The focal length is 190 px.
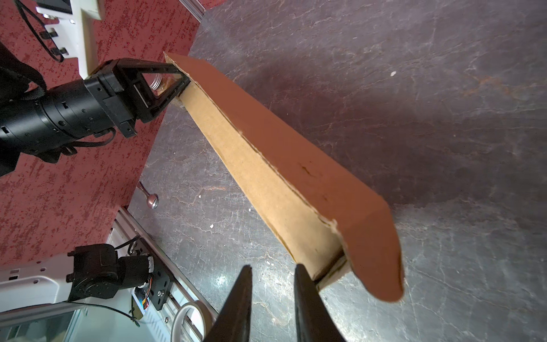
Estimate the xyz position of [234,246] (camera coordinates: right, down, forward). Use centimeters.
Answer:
(-6.6, 13.8, 35.2)

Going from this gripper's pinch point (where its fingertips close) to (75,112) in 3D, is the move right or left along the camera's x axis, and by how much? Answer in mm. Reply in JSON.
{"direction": "left", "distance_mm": 219}

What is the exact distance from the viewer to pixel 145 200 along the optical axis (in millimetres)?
577

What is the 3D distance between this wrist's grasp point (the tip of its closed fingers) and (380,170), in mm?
219

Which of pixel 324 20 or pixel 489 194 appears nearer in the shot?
pixel 489 194

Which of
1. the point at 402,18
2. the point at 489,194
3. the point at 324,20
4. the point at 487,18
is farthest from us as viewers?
the point at 324,20

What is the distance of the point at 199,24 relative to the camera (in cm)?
75.0

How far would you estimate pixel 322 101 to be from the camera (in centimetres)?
32.7

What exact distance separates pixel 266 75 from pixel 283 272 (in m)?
0.363

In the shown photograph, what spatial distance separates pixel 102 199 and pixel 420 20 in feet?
2.939

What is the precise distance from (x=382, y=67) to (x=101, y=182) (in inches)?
31.87

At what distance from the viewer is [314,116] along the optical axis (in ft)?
1.078

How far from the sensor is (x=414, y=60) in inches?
10.35

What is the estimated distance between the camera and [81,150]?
568 millimetres

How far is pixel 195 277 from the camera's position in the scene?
0.385 m

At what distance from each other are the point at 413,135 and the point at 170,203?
1.725 ft

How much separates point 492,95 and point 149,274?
2.123 ft

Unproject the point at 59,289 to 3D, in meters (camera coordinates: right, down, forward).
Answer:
(-0.348, 0.192, 0.317)

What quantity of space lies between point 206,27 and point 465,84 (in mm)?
711

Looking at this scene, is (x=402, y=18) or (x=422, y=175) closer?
(x=422, y=175)

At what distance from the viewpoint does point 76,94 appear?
0.703 ft

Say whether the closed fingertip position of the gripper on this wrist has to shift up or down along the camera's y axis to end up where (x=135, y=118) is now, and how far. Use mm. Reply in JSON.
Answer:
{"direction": "up", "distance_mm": 105}

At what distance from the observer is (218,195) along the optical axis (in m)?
0.409

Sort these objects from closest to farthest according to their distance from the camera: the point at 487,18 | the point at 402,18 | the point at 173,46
the point at 487,18 → the point at 402,18 → the point at 173,46

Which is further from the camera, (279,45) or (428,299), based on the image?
(279,45)

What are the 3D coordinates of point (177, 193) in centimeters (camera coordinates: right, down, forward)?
(-23.9, 6.6, 49.6)

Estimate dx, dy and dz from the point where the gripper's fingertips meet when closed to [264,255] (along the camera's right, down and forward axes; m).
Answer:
(-0.008, 0.086, 0.218)
